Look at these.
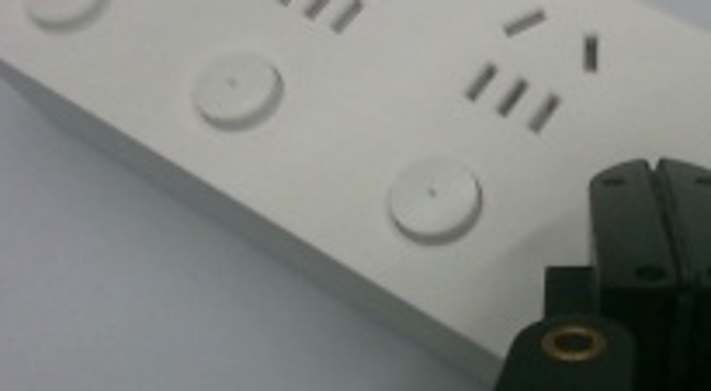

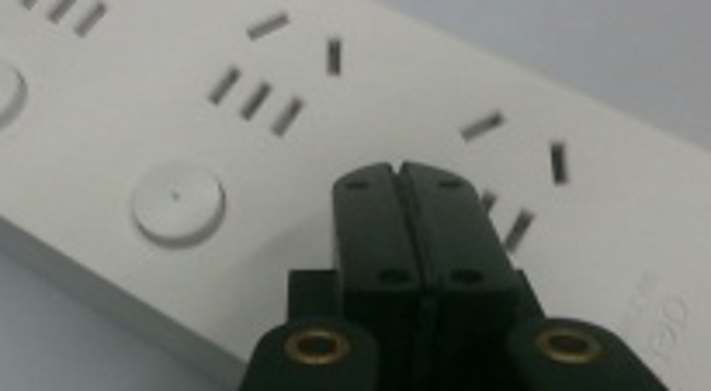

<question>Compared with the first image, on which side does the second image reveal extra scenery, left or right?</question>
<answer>right</answer>
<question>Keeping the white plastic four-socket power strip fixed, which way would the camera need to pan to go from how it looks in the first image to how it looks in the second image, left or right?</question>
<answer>right</answer>
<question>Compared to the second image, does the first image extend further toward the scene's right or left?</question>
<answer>left</answer>
